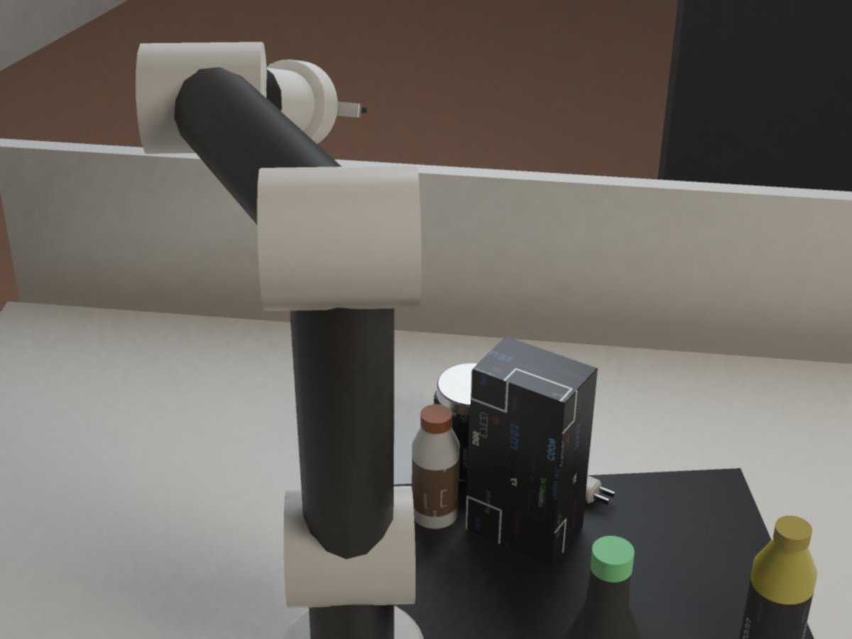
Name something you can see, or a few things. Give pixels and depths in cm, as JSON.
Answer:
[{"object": "bottle", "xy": [435, 468], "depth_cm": 130.6}]

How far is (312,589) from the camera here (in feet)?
3.507

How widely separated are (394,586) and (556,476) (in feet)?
0.769

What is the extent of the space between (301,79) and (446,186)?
0.352m

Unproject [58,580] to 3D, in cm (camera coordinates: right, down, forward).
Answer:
(-34.3, 24.4, 128.3)

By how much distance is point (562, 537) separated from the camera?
1.305 metres

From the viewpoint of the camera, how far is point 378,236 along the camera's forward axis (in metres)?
0.857

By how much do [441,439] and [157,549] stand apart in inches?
11.57

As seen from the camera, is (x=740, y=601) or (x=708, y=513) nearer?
(x=740, y=601)

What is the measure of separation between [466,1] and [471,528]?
3.941 metres

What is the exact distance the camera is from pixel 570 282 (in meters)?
1.642

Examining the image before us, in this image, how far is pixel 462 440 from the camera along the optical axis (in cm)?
137.5

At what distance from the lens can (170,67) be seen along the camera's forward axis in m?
1.127

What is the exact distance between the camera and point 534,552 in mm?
1309

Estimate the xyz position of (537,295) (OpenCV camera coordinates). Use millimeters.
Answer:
(135, -29, 1658)

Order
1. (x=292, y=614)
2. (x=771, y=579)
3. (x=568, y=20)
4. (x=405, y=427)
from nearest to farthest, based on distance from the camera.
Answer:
(x=771, y=579) < (x=292, y=614) < (x=405, y=427) < (x=568, y=20)

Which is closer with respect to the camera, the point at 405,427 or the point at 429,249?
the point at 405,427

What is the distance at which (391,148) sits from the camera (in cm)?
401.1
